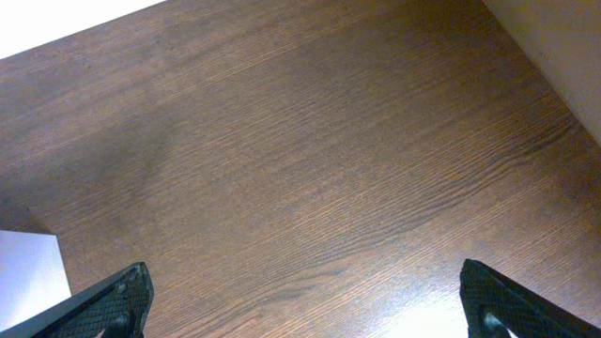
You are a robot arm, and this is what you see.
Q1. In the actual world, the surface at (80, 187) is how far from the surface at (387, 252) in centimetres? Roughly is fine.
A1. 35

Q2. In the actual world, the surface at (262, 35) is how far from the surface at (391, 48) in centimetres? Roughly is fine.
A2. 18

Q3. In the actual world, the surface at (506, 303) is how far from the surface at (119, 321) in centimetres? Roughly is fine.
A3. 10

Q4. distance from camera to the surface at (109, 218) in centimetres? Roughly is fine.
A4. 34

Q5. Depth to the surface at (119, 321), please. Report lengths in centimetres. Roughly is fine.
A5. 8

